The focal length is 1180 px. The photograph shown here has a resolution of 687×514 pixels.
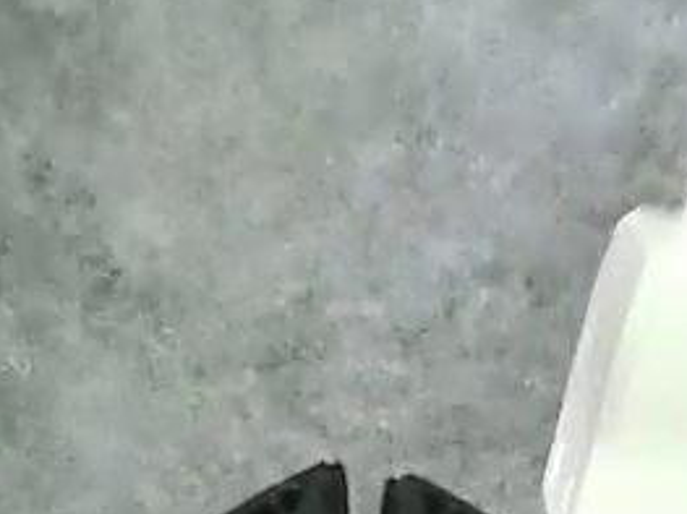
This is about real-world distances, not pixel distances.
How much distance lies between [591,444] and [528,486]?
0.032 metres

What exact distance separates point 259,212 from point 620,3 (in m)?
0.058

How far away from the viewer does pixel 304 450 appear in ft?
0.596

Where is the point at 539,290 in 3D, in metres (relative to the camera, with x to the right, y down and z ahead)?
(0.029, 0.005, 0.173)

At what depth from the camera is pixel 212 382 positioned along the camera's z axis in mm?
179

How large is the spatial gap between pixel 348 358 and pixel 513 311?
0.084 ft

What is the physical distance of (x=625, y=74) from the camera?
6.42 inches

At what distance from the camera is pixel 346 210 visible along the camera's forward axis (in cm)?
17.0

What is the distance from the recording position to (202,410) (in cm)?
18.1

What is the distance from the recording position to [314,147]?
168 millimetres

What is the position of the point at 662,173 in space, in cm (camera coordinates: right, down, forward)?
(4.5, -1.2, 16.7)

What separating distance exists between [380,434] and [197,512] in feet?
0.104

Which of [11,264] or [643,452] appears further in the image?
[11,264]

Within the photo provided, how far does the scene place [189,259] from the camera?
17.4 cm

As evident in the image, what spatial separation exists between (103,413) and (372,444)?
41 mm

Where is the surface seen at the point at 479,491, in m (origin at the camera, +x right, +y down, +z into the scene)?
(0.021, 0.037, 0.183)

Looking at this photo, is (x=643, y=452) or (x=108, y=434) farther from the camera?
(x=108, y=434)

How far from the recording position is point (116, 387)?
0.180 meters

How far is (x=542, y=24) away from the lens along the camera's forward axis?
0.531ft
